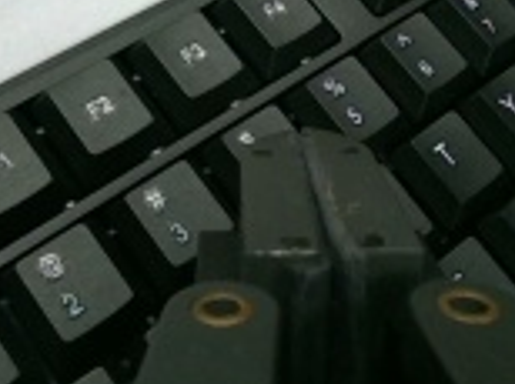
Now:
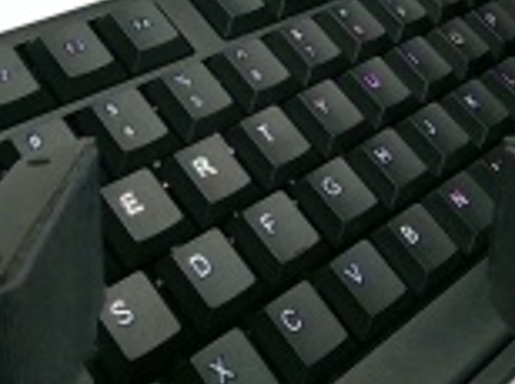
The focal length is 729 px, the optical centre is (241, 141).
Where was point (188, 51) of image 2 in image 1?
[334, 40]
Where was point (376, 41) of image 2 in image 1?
out of view
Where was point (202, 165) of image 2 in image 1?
hidden
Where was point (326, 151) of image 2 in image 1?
out of view
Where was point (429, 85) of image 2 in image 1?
out of view
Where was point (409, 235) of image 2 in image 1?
out of view
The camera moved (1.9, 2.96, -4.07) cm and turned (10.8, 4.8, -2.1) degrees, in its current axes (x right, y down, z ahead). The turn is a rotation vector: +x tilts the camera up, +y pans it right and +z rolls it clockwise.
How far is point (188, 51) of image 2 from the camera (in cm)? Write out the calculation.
Same point in image 1: (334, 40)
Lens distortion: small
With the camera's turn undone = (334, 40) rotated by (-10.8, -4.8, 2.1) degrees = (273, 181)
Parallax in y = 181 - 51 = 130 px
Pixels from centre = 181 - 141 = 40 px
Depth = (focal length * move down - pixels from centre * move ahead) / parallax = (729 * 2.96 - 40 * (-4.07)) / 130 = (2157.84 - (-162.8)) / 130 = 2320.64 / 130 = 17.9 cm
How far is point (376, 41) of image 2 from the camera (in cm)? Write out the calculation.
Same point in image 1: out of view, so can't triangulate
Estimated depth ~ 20.1 cm
